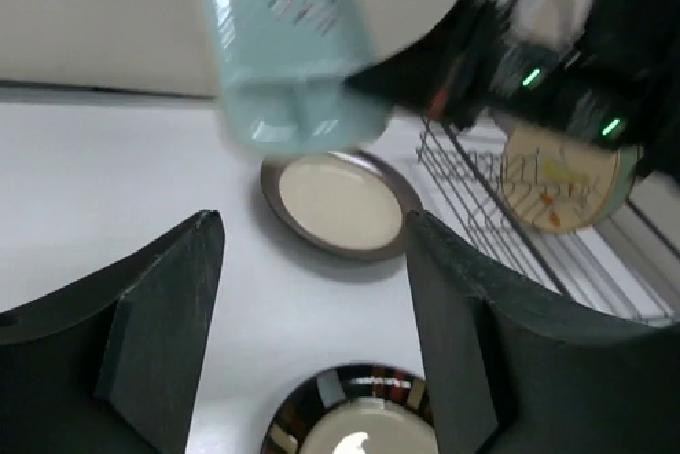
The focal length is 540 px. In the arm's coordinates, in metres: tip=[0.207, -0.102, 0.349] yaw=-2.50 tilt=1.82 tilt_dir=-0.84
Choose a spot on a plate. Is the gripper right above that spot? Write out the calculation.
Plate: pixel (357, 421)
Where the gripper would land: below the image
Error right in the image ≈ 0.141 m
Error up in the image ≈ 0.135 m
Image right, in the arm's axes = (cos(yaw), sin(yaw)) = (cos(-2.50), sin(-2.50)) = (-0.801, -0.598)
Image up, in the arm's axes = (-sin(yaw), cos(yaw)) = (0.598, -0.801)
Move = error right × image right + error up × image up = 0.141 × (-0.801, -0.598) + 0.135 × (0.598, -0.801) = (-0.032, -0.192) m
Goal = tip + move = (0.207, -0.102) + (-0.032, -0.192) = (0.175, -0.294) m
Distance to move = √((-0.032)² + (-0.192)²) = 0.195 m
Lined up (within 0.02 m)? 0.195 ≥ 0.02, so no
